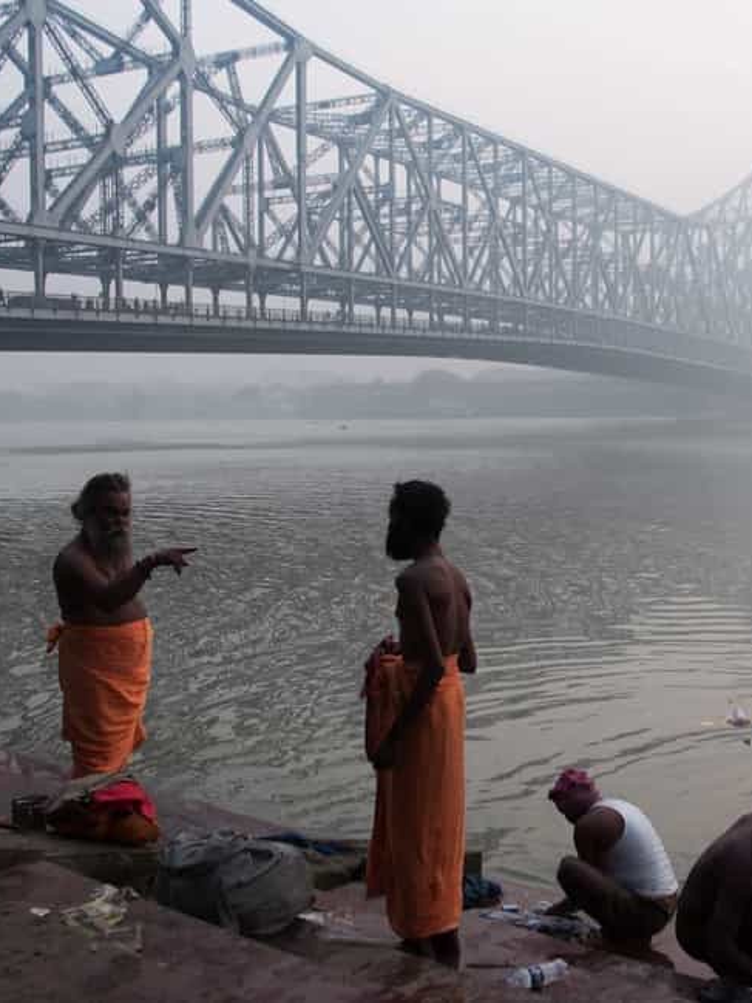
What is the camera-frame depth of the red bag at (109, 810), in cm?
387.1
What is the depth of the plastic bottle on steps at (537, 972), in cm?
337.5
